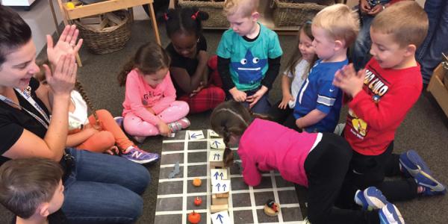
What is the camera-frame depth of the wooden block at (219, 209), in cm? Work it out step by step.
Edge pixels: (210, 209), (228, 208)
Physical span parallel to the image plane ≈ 7.6 cm
Span in pixels = √((228 − 210)² + (209 − 208)²) = 18 px
Focal length ≈ 330 px
Depth = focal length × physical span / span in pixels = 330 × 7.6 / 18 = 139.3 cm
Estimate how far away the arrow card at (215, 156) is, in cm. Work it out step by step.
Edge pixels: (209, 155), (223, 155)
Physical span parallel to the image plane ≈ 6.8 cm
Span in pixels = 223 − 209 = 14 px
Depth = focal length × physical span / span in pixels = 330 × 6.8 / 14 = 160.3 cm
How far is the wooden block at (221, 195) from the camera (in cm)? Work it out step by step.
Edge pixels: (215, 196), (229, 194)
Physical span parallel to the image plane ≈ 5.8 cm
Span in pixels = √((229 − 215)² + (196 − 194)²) = 14 px
Depth = focal length × physical span / span in pixels = 330 × 5.8 / 14 = 136.7 cm
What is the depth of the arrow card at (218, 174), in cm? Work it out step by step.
Edge pixels: (210, 175), (227, 175)
Physical span parallel to the image plane ≈ 7.5 cm
Span in pixels = 227 − 210 = 17 px
Depth = focal length × physical span / span in pixels = 330 × 7.5 / 17 = 145.6 cm
